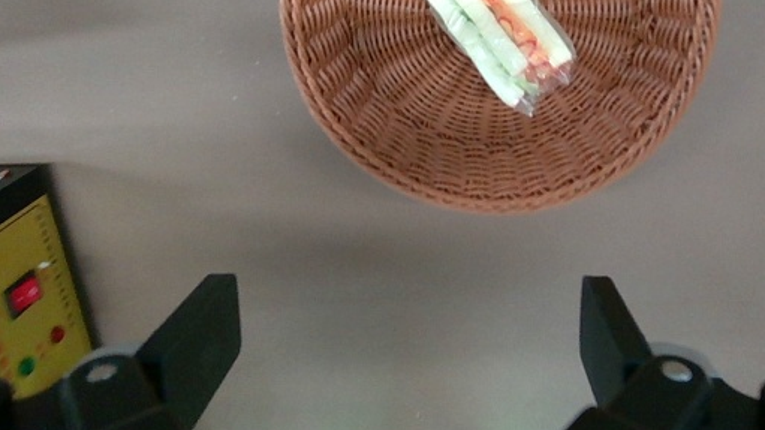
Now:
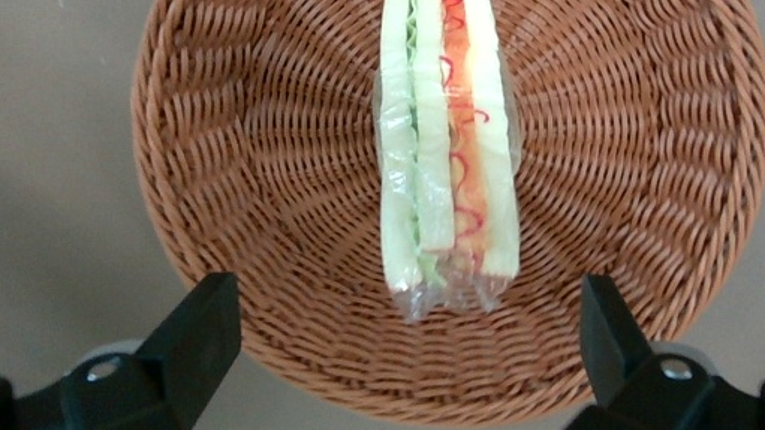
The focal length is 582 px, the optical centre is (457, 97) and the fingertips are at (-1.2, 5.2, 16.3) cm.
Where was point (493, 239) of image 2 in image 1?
[547, 46]
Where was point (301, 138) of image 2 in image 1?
[400, 51]
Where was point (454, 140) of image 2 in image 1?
[494, 11]
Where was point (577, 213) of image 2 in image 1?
[609, 7]
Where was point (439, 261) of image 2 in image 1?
[526, 76]
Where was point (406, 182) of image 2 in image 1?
[483, 50]
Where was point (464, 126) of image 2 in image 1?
[495, 0]
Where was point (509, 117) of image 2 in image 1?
out of view
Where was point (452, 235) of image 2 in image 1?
[525, 59]
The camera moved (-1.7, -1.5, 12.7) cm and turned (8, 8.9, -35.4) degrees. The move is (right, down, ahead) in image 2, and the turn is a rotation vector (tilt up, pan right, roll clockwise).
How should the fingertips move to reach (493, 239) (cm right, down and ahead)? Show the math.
Match in image 1: (547, 46)
Lens distortion: small
With the camera's turn undone = (547, 46) rotated by (-8, -8.9, 35.4) degrees = (450, 157)
Disparity in y = 157 − 239 = -82 px
Pixels from centre = 157 − 97 = 60 px
Depth = (focal length × move down − pixels from centre × move ahead) ÷ disparity = (582 × (-1.5) − 60 × 12.7) ÷ (-82) = (-873 − 762) ÷ (-82) = -1635 ÷ (-82) = 19.9 cm
Right of the camera = (x − centre x) × depth ÷ focal length = (493 − 457) × 19.9 ÷ 582 = 1.2 cm
Down from the camera = (y − centre y) × depth ÷ focal length = (239 − 97) × 19.9 ÷ 582 = 4.9 cm
From the fingertips = (right, down, depth) − fingertips = (1.2, 4.9, 19.9) − (-1.2, 5.2, 16.3) = (2.4, -0.3, 3.6) cm
Would the fingertips close on that exact spot? no
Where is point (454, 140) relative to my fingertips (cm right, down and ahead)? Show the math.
Match in image 1: (494, 11)
Lens distortion: small
With the camera's turn undone = (494, 11) rotated by (-8, -8.9, 35.4) degrees = (427, 98)
Disparity in y = 98 − 140 = -42 px
Pixels from centre = 98 − 97 = 1 px
Depth = (focal length × move down − pixels from centre × move ahead) ÷ disparity = (582 × (-1.5) − 1 × 12.7) ÷ (-42) = (-873 − 12.7) ÷ (-42) = -885.7 ÷ (-42) = 21.1 cm
Right of the camera = (x − centre x) × depth ÷ focal length = (454 − 457) × 21.1 ÷ 582 = -0.1 cm
Down from the camera = (y − centre y) × depth ÷ focal length = (140 − 97) × 21.1 ÷ 582 = 1.6 cm
From the fingertips = (right, down, depth) − fingertips = (-0.1, 1.6, 21.1) − (-1.2, 5.2, 16.3) = (1.1, -3.6, 4.8) cm
Would the fingertips close on that exact spot? no
